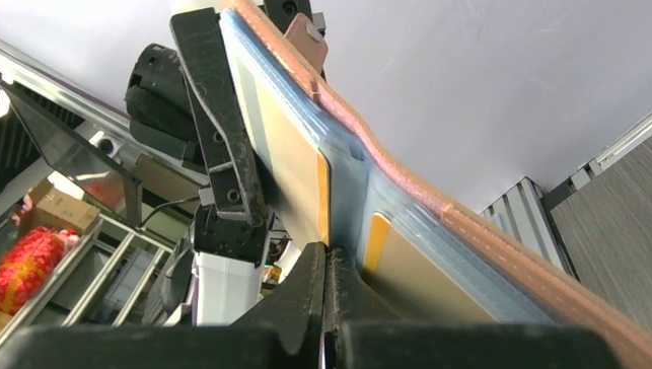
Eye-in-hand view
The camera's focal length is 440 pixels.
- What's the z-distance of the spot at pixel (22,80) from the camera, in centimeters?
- 65.9 cm
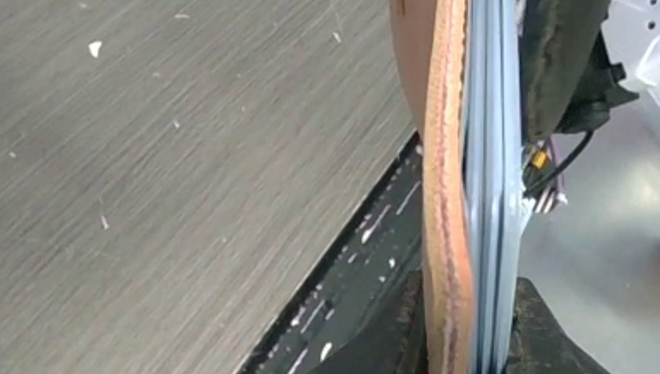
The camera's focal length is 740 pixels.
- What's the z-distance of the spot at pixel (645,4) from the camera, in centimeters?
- 50.8 cm
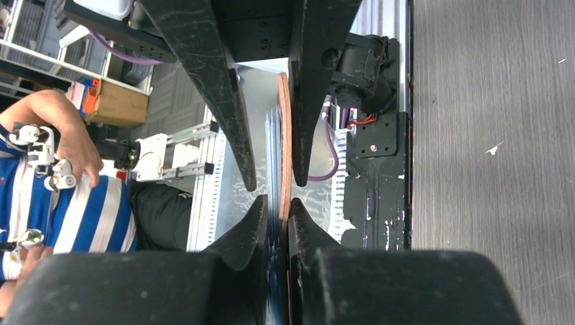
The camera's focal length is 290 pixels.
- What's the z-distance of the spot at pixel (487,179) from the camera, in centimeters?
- 36.3 cm
